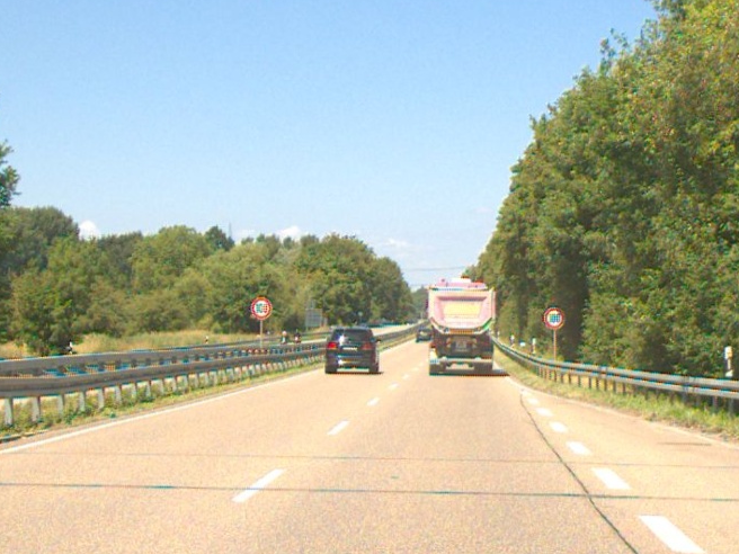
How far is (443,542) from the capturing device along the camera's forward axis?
13.9 m

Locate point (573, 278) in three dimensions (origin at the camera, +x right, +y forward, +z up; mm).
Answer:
(7426, 65699, -71)

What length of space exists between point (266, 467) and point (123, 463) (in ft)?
6.23

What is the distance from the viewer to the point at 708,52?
39.7 meters

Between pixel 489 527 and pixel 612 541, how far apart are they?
1251mm

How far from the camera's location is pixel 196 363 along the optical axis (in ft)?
168

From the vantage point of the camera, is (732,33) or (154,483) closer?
(154,483)

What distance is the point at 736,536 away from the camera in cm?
1470

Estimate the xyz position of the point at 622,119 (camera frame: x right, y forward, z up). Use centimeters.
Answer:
(580, 4155, 342)

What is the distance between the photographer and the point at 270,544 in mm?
13658

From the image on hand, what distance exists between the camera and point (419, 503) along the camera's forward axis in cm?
1721

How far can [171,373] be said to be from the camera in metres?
44.6

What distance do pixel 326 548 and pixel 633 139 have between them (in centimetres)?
2878

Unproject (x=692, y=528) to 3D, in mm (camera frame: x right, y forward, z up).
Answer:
(2732, 15224, -2028)

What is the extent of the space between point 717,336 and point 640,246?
9.60 m

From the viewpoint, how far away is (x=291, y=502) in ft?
56.1

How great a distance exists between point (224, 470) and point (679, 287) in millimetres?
21124

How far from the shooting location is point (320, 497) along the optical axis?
1787 centimetres

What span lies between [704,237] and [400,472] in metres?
18.7
